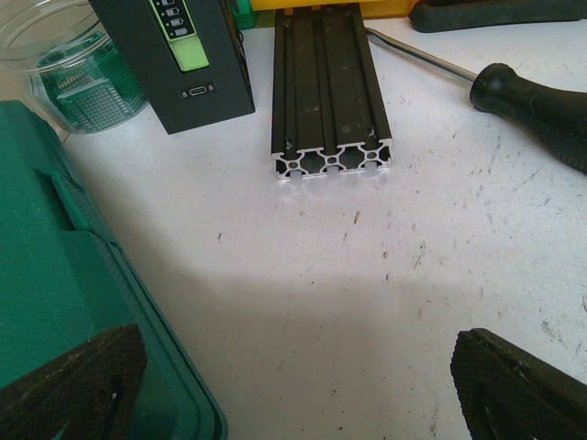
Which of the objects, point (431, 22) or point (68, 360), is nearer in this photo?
point (68, 360)

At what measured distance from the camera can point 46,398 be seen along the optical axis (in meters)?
0.060

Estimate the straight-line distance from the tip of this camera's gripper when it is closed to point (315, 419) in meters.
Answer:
0.054

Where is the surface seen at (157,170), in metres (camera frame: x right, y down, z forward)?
(-0.088, -0.034, 0.221)

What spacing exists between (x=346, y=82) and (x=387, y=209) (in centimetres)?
8.2

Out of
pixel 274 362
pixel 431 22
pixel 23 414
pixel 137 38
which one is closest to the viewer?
pixel 23 414

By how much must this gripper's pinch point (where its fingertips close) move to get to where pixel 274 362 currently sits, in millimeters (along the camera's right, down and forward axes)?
(-11, 23, 51)

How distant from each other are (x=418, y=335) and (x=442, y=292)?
22 millimetres

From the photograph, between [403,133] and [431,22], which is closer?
[403,133]

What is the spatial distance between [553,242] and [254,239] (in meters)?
0.136

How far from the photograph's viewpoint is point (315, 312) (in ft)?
0.510

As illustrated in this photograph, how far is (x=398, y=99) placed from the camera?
221mm

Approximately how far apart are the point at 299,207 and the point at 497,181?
10.0cm

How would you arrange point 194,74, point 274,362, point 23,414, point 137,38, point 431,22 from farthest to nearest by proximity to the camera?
point 431,22 → point 194,74 → point 137,38 → point 274,362 → point 23,414

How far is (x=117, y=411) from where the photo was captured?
0.083 m

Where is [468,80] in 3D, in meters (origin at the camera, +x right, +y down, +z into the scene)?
(0.101, -0.086, 0.212)

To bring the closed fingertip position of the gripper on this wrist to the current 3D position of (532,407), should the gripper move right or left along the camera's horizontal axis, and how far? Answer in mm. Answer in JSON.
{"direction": "right", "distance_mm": 42}

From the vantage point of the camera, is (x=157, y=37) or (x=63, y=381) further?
(x=157, y=37)

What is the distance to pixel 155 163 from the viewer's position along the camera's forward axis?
0.738 feet

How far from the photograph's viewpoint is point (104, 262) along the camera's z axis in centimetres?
13.5

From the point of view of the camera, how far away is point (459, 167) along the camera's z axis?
0.184 m

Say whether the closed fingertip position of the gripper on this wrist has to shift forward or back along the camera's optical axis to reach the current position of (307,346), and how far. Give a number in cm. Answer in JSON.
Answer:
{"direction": "forward", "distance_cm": 5.2}

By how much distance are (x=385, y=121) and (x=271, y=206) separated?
7.4 centimetres

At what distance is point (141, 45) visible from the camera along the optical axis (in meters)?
0.185

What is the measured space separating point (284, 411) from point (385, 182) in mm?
118

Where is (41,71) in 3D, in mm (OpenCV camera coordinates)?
(-155, -93, 213)

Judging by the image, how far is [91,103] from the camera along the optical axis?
231 millimetres
